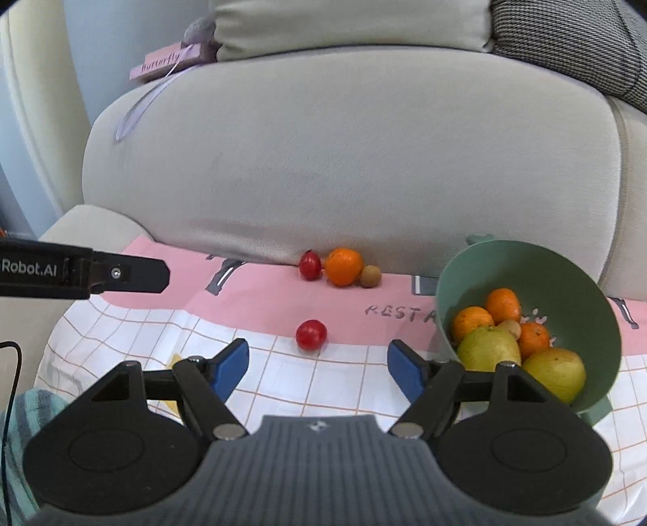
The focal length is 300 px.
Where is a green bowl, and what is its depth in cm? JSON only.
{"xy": [538, 275], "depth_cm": 27.6}
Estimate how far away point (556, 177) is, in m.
0.270
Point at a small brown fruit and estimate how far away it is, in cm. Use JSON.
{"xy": [371, 276], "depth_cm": 35.8}
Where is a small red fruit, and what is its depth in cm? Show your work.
Position in the image: (311, 334)
Opposite edges: (311, 319), (311, 352)
Span in the image = 352 − 319 = 33 px
Physical span ≈ 3.2 cm
Distance = focal length × physical span ÷ span in the image = 300 × 3.2 ÷ 33 = 29.1 cm
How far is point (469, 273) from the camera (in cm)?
28.8
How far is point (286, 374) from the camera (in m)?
0.281
